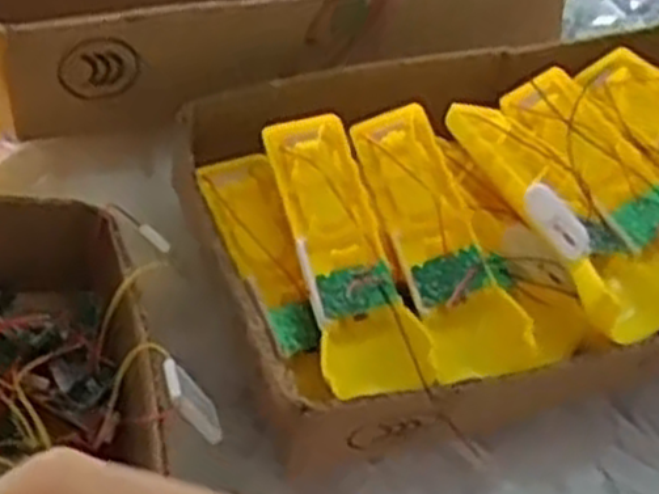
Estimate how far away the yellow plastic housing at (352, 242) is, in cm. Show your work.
Edge pixels: (313, 116), (385, 393)
Real size ≈ 14.2 cm
Apparent size = sqrt((385 - 313)^2 + (393 - 116)^2) = 286 px
Focal length ≈ 1050 px
Distance from the camera = focal length * real size / apparent size = 1050 * 14.2 / 286 = 52.1 cm
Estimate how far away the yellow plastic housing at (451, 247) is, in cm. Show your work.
Edge pixels: (397, 109), (496, 377)
Real size ≈ 14.6 cm
Apparent size = sqrt((496 - 397)^2 + (377 - 109)^2) = 286 px
Distance from the camera = focal length * real size / apparent size = 1050 * 14.6 / 286 = 53.6 cm
